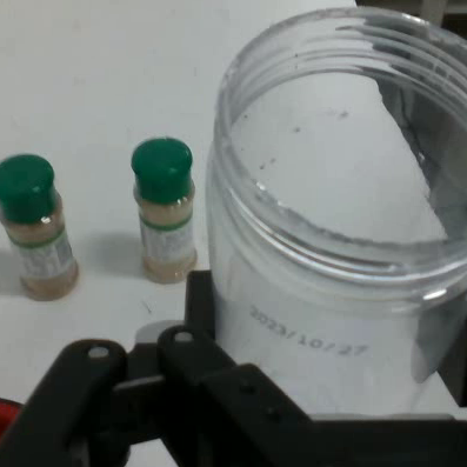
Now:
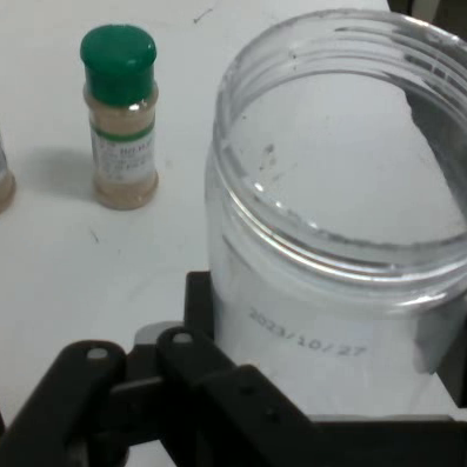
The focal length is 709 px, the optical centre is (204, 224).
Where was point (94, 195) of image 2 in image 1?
[145, 273]
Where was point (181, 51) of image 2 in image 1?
[206, 136]
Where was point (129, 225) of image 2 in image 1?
[176, 296]
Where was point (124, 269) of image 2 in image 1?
hidden
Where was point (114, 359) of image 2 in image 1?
on the gripper
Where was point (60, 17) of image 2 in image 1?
[100, 114]
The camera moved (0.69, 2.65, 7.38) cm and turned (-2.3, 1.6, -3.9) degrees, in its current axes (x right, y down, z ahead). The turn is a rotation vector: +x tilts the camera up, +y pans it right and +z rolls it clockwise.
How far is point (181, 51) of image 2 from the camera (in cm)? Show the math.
Same point in image 1: (206, 136)
Lens distortion: small
Without the rotation = (206, 136) rotated by (2.3, -1.6, 3.9) degrees = (193, 107)
Shift in y = 107 - 51 = 56 px
Pixels from centre = 107 - 224 = -117 px
Depth = (focal length * move down - pixels from centre * move ahead) / shift = (709 * 2.65 - (-117) * 7.38) / 56 = (1878.85 - (-863.46)) / 56 = 2742.31 / 56 = 49.0 cm
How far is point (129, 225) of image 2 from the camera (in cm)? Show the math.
Same point in image 1: (176, 296)
Lens distortion: small
Without the rotation = (176, 296) rotated by (2.3, -1.6, 3.9) degrees = (152, 265)
Shift in y = 265 - 225 = 40 px
Pixels from centre = 265 - 224 = 41 px
Depth = (focal length * move down - pixels from centre * move ahead) / shift = (709 * 2.65 - 41 * 7.38) / 40 = (1878.85 - 302.58) / 40 = 1576.27 / 40 = 39.4 cm
